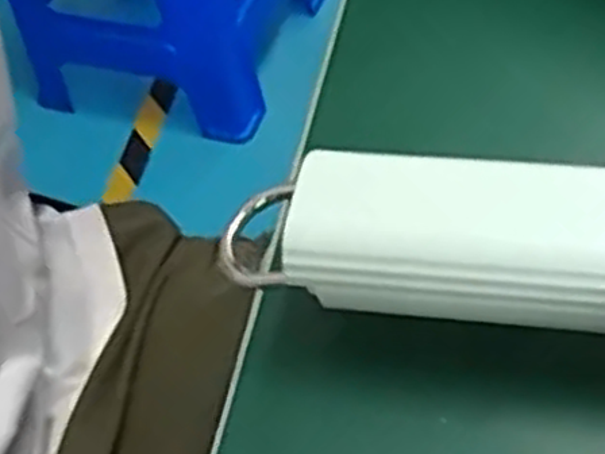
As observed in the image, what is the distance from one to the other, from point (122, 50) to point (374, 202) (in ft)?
3.863

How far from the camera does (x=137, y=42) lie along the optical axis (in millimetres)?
1322

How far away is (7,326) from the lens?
0.336 m

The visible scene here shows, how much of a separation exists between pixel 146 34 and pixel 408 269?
1.164 m

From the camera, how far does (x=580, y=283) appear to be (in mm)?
195

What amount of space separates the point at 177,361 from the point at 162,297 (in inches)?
1.33

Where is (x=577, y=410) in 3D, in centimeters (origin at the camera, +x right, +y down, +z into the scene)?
(6.8, 4.5, 21.5)

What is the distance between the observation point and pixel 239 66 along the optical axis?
138.9 cm

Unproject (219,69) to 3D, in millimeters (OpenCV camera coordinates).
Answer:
(-115, -223, 1328)

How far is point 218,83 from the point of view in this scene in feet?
4.363

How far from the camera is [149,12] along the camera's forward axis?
50.59 inches

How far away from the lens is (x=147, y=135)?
1428 millimetres

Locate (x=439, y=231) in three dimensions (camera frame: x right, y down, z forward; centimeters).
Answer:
(3.2, 0.1, 20.8)

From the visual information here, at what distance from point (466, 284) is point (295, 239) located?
4.2cm

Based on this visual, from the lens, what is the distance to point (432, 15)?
0.333 meters

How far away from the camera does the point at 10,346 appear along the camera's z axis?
1.112 feet

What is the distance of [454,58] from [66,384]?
21.7cm

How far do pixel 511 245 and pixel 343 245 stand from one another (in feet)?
0.127
